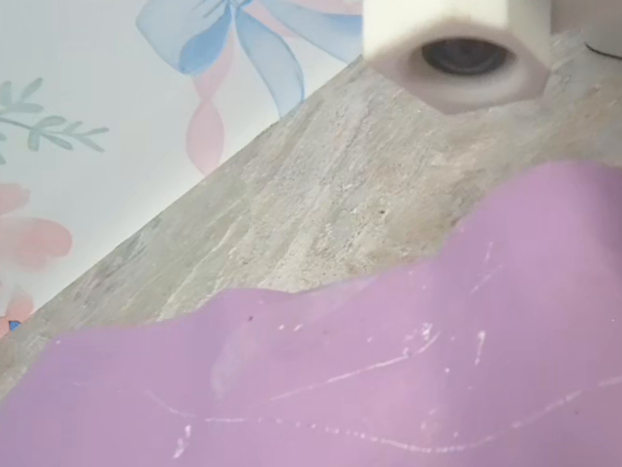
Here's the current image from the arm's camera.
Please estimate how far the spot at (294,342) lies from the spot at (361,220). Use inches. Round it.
8 inches
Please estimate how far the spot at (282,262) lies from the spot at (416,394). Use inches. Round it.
9 inches
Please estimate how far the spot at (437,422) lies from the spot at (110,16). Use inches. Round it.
17 inches
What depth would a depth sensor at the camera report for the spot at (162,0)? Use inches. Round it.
19 inches
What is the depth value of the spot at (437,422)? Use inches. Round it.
4 inches
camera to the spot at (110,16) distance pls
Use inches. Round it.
19 inches
